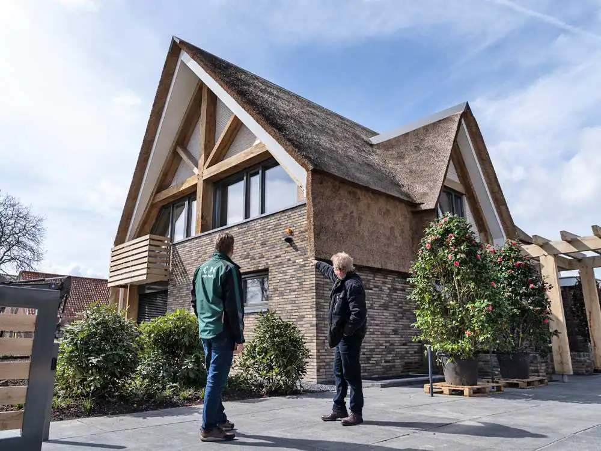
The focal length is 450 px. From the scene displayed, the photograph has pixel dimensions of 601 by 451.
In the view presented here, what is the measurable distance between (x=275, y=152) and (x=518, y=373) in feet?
22.0

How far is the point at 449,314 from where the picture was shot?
25.3 feet

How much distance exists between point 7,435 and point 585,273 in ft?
46.8

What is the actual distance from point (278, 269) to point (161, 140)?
734 centimetres

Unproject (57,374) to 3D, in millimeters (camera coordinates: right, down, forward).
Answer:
(-3160, 1934, 5914)

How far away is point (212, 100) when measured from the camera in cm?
1391

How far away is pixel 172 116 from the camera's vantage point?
575 inches

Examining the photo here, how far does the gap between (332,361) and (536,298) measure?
448 centimetres

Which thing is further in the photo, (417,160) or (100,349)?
(417,160)

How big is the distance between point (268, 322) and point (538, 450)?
15.4 feet

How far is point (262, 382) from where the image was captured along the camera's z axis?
23.9 feet

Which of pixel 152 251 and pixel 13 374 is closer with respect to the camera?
pixel 13 374

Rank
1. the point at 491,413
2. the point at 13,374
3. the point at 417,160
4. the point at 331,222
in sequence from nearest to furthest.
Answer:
the point at 13,374, the point at 491,413, the point at 331,222, the point at 417,160

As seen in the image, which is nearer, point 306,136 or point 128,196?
point 306,136

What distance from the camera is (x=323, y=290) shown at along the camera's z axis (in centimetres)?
922

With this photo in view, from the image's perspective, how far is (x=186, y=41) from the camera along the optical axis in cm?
1308

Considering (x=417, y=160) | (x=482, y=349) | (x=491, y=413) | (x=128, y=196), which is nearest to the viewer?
(x=491, y=413)

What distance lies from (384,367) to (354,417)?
557 centimetres

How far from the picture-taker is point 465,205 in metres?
14.8

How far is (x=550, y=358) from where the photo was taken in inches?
467

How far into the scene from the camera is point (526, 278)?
9758mm

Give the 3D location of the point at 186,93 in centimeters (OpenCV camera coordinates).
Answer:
(-359, -416, 1434)

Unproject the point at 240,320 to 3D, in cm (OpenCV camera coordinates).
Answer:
(-55, 88, 422)
